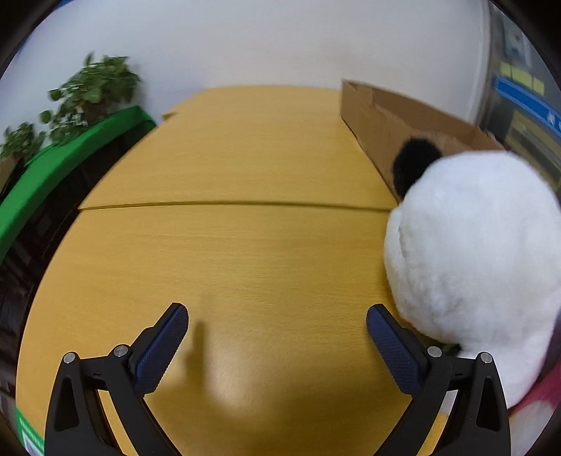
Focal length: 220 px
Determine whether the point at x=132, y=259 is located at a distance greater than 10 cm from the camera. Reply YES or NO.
YES
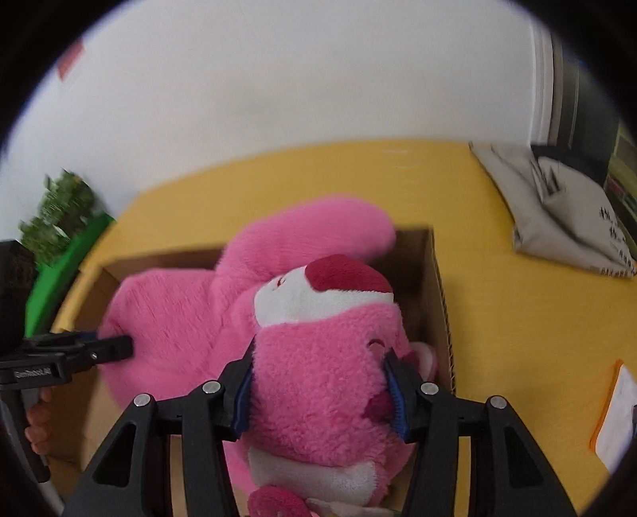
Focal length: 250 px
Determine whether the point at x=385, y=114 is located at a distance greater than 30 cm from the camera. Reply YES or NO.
YES
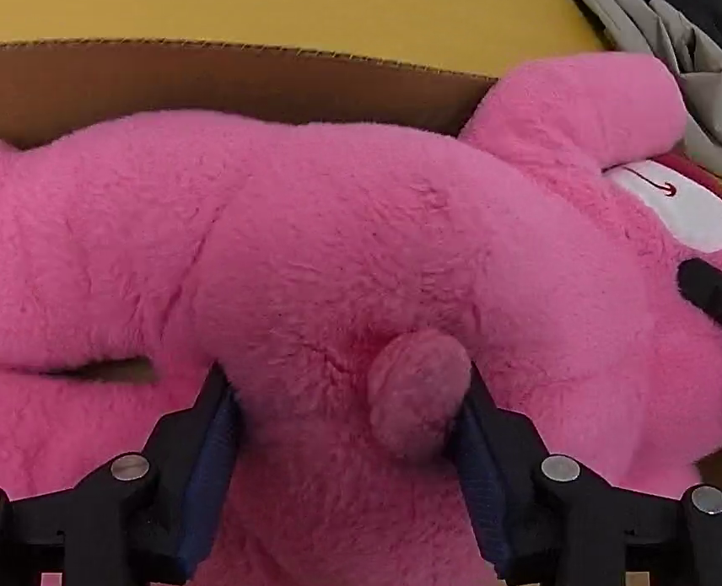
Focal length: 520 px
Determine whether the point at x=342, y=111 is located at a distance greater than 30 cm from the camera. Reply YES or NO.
NO
